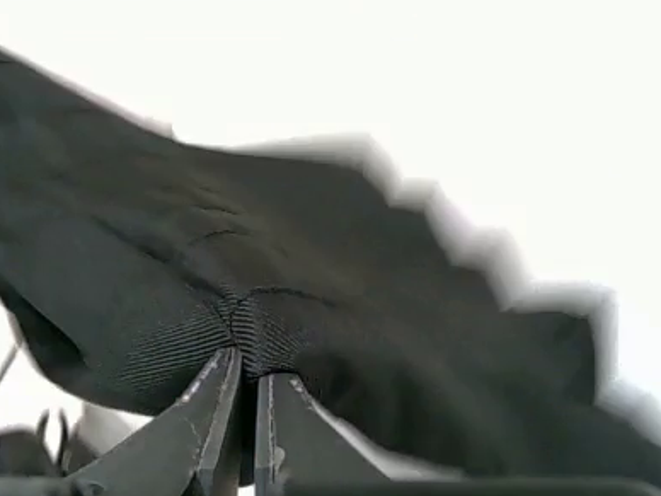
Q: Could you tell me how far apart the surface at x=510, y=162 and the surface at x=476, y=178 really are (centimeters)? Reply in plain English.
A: The estimated distance from the surface at x=476, y=178 to the surface at x=510, y=162 is 3.1 centimeters.
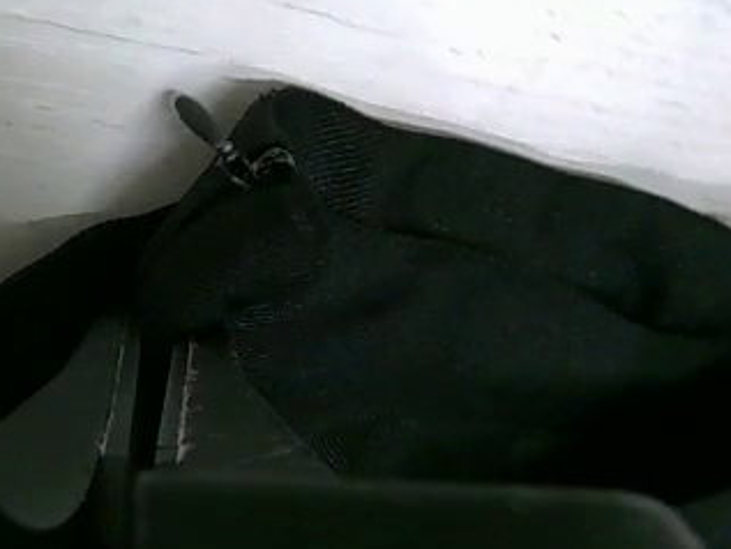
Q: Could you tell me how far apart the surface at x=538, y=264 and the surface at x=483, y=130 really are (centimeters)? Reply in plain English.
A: The estimated distance from the surface at x=483, y=130 to the surface at x=538, y=264 is 3.6 centimeters.
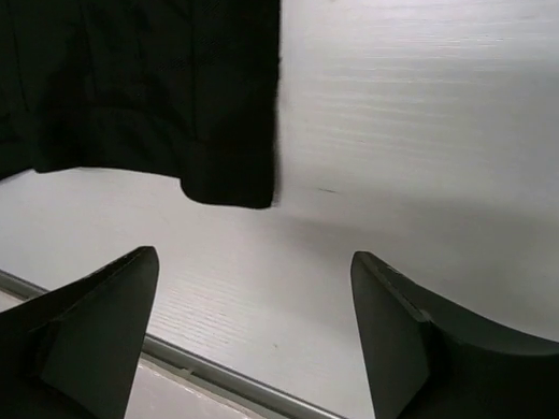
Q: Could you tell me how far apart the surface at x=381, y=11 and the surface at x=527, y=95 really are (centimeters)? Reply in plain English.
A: The estimated distance from the surface at x=527, y=95 to the surface at x=381, y=11 is 5.7 centimeters.
